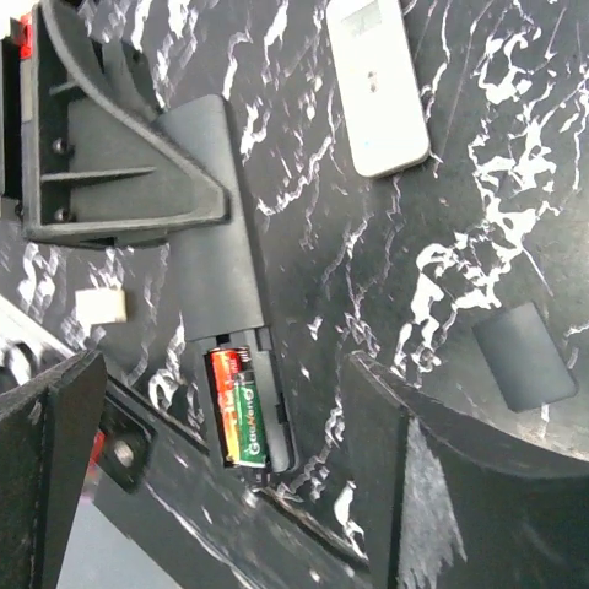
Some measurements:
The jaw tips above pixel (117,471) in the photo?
Yep.

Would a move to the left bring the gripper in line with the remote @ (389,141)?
nope

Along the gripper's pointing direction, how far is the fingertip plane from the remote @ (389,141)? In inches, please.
Something like 8.4 inches.

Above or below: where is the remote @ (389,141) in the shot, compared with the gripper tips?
In the shot, the remote @ (389,141) is above the gripper tips.

